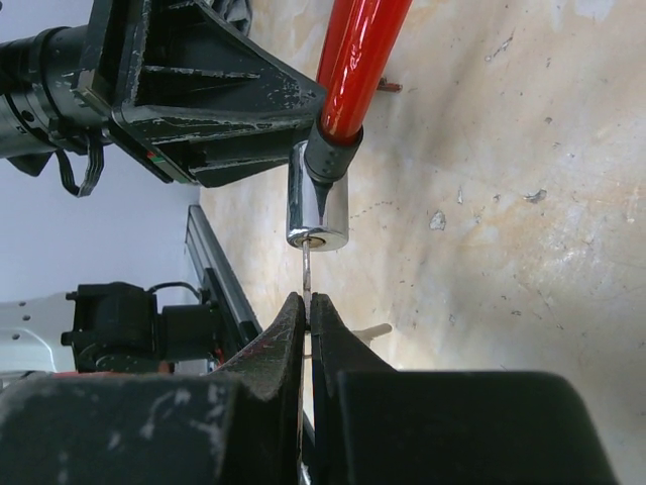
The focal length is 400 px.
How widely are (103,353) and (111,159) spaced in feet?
1.194

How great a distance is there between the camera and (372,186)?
202 millimetres

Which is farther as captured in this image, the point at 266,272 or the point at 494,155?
the point at 266,272

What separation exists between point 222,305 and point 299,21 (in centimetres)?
29.7

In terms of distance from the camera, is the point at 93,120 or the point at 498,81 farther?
the point at 93,120

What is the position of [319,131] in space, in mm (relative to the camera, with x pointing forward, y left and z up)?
(126, 1, 36)

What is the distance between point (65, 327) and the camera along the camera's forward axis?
0.358 m

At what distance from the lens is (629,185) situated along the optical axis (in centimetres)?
10.0

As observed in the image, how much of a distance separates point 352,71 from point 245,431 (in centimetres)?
9.3

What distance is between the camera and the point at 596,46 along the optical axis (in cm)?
10.7

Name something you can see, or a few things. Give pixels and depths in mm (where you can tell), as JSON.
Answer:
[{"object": "key", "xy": [305, 268]}, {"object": "chrome cylinder", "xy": [318, 202], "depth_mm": 148}]

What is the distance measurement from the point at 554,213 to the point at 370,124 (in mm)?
110

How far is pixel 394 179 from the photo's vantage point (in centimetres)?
18.6

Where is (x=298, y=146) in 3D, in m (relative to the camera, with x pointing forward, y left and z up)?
(0.158, 0.010, 0.040)

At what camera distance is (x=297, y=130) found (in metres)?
0.167

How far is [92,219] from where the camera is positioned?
64.1cm

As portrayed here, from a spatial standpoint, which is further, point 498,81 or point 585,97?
point 498,81

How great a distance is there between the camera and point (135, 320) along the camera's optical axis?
0.392 m
